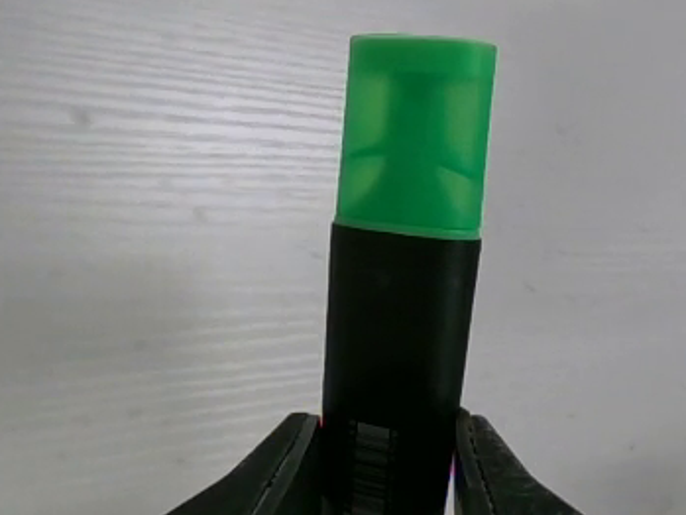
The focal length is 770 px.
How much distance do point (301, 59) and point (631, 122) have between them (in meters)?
0.145

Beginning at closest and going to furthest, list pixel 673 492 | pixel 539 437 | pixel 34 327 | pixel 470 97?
pixel 470 97
pixel 34 327
pixel 539 437
pixel 673 492

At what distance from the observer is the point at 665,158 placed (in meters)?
0.323

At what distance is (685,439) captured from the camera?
315 mm

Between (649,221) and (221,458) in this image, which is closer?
(221,458)

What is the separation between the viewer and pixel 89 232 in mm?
227

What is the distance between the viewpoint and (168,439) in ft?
0.752

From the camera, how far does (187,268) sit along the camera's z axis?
237mm

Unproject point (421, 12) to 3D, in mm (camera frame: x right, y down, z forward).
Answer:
(28, -85, 279)

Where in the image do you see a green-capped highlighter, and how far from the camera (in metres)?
(405, 354), 0.133 metres

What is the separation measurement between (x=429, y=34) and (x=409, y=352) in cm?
17.6

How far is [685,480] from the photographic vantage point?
0.313 metres

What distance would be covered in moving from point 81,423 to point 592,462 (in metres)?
0.191

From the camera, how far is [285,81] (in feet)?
0.840

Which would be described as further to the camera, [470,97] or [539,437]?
[539,437]

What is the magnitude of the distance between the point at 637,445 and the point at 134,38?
9.41 inches

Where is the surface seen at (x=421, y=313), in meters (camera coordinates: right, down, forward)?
(0.014, 0.010, 0.131)

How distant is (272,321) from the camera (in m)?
0.246
